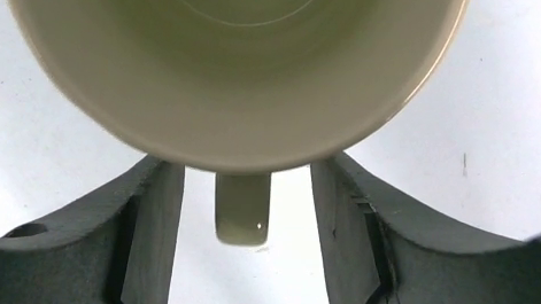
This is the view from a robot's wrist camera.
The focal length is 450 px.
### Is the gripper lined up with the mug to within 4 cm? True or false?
true

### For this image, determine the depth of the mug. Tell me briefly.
Roughly 15.3 cm.

